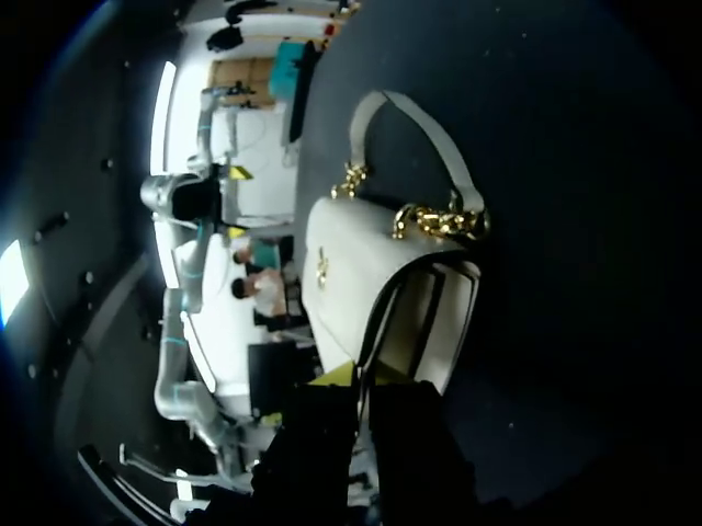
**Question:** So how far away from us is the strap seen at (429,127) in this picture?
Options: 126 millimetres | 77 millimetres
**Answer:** 126 millimetres

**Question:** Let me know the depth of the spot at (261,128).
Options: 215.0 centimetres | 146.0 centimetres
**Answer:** 215.0 centimetres

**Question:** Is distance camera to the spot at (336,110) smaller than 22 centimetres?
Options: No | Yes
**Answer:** No

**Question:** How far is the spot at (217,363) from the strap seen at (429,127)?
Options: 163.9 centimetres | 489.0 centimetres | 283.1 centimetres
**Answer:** 489.0 centimetres

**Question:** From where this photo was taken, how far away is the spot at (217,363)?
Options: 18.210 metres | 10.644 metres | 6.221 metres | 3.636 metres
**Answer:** 3.636 metres

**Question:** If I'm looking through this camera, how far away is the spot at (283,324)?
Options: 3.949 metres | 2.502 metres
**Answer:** 2.502 metres

